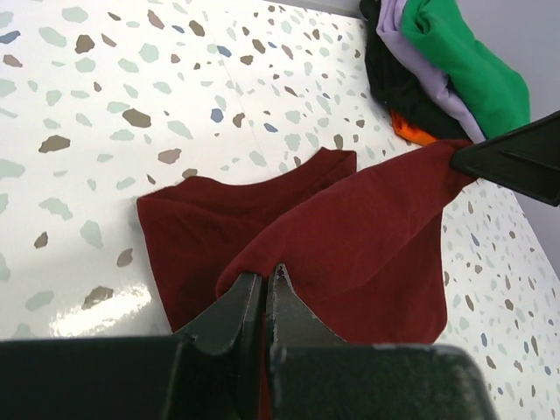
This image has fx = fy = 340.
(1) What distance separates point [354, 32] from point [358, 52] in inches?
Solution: 1.5 inches
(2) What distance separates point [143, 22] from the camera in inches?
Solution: 11.8 inches
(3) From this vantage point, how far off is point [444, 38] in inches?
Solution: 15.2 inches
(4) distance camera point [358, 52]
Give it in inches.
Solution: 19.1 inches
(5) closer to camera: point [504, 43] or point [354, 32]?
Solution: point [354, 32]
